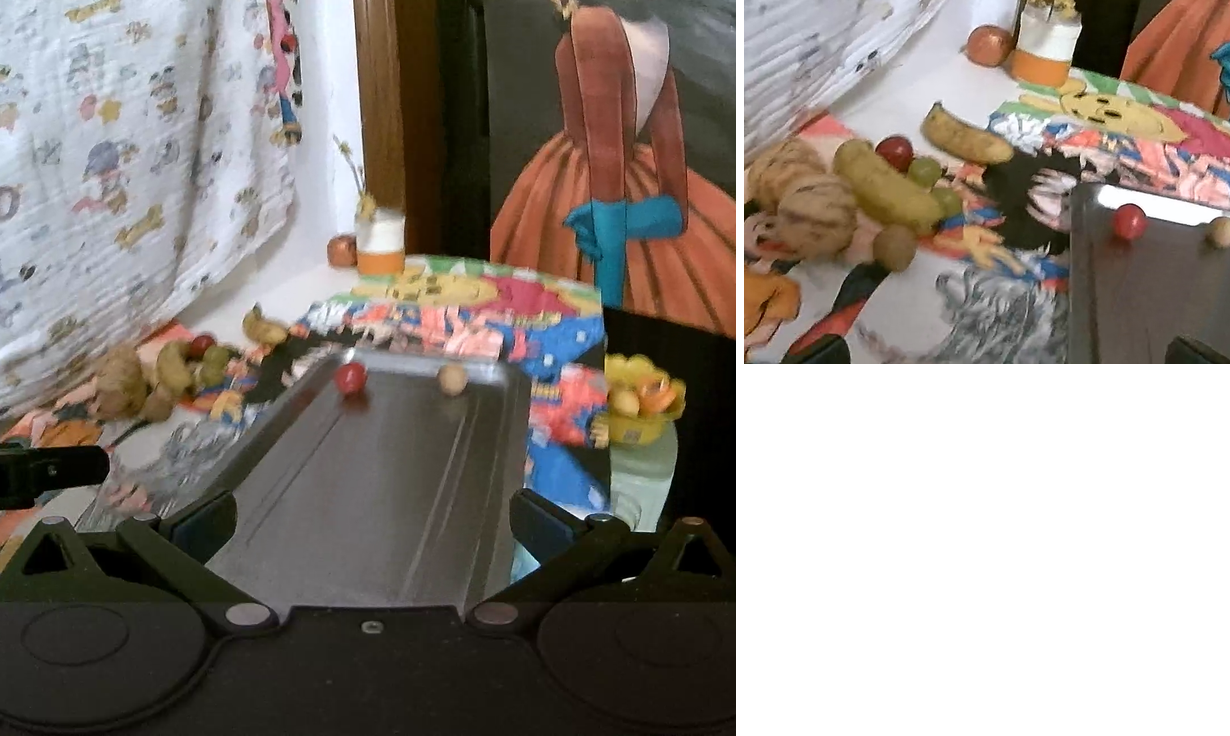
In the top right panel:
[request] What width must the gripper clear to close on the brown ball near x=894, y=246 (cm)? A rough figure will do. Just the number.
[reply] 3
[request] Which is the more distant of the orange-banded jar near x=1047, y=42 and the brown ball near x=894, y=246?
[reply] orange-banded jar
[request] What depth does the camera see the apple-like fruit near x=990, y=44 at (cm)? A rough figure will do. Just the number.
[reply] 67
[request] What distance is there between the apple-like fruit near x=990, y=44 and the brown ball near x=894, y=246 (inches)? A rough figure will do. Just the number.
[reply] 18
